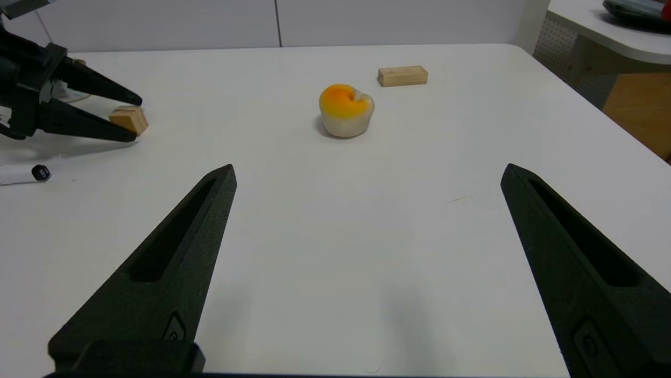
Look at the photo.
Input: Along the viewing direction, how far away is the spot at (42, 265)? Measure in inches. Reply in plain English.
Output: In camera coordinates, the spot at (42, 265) has a depth of 9.5 inches.
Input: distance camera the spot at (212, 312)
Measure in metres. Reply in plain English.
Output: In camera coordinates, the spot at (212, 312) has a depth of 0.210 metres.
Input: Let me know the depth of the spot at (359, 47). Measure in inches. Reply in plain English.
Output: The range from the camera to the spot at (359, 47) is 23.6 inches.
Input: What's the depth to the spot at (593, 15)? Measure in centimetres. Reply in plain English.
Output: Seen from the camera, the spot at (593, 15) lies at a depth of 70.4 centimetres.
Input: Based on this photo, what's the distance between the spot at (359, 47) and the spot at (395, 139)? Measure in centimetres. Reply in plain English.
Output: The actual distance between the spot at (359, 47) and the spot at (395, 139) is close to 30.8 centimetres.
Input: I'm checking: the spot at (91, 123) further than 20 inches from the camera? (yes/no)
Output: no
